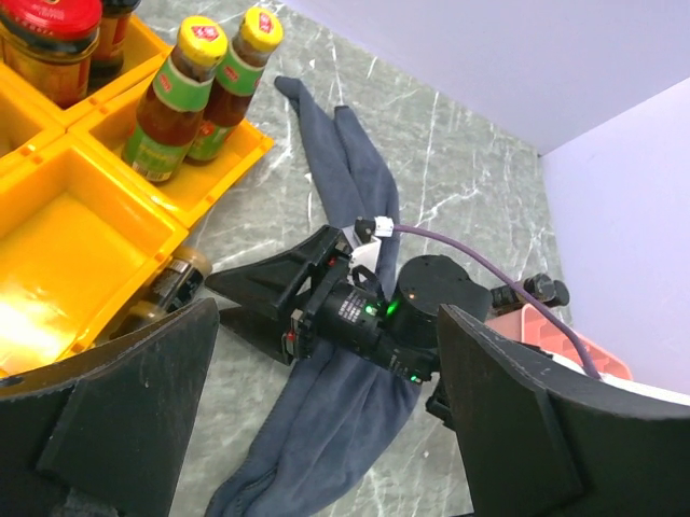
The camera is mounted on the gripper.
### Give me the depth of the spot at pixel [44, 336]. [centimetres] Round it. Say it as you would aloud.
thirty-four centimetres

### Please compare the spot at pixel [276, 168] and the spot at pixel [353, 474] and say which is nearer to the camera.
the spot at pixel [353, 474]

### How far does the camera sit from the spot at pixel [42, 191] (centimetres)? Round it. Say it as you would aloud.
thirty-four centimetres

### How far is the spot at pixel [354, 181] from where the picture was taken (centimetres)? Round it. Say it as you would aloud.
fifty-nine centimetres

### How far away does the spot at pixel [294, 445] sit from the point where this was shot (centimetres)? Round it. Say it as you would aloud.
forty-two centimetres

### Depth estimate for the spot at pixel [188, 73], please. [centimetres] Round it. Say it as you would aloud.
thirty-one centimetres

### If I drew a straight line from the spot at pixel [353, 474] to the spot at pixel [294, 445], how long would it be (centimetres)? Round it. Say it as you would aloud.
eight centimetres

